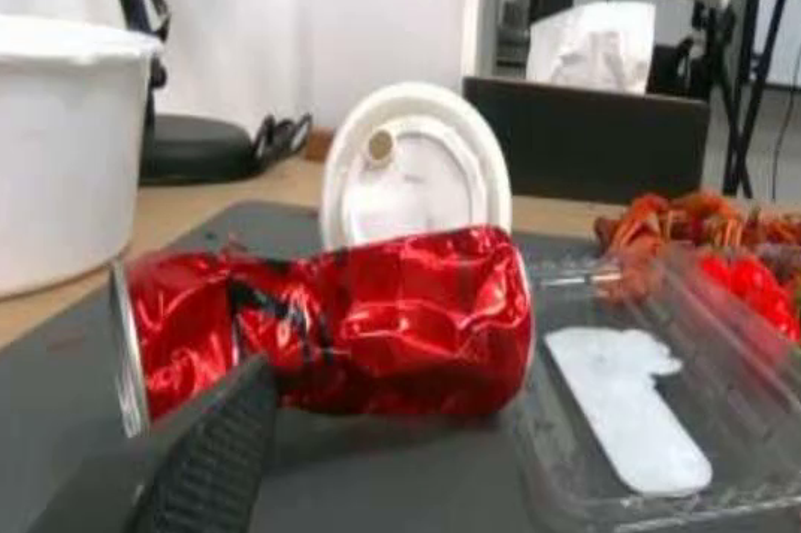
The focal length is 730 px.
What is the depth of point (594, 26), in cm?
69.2
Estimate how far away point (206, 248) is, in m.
0.430
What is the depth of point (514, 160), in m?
0.654
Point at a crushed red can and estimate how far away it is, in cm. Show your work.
Pixel: (410, 324)
Endpoints: (120, 350), (531, 317)
Apparent span = √((531 − 120)² + (350 − 317)²) = 412 px
True span ≈ 12.8 cm
Distance = focal length × true span ÷ apparent span = 730 × 12.8 ÷ 412 = 22.7 cm
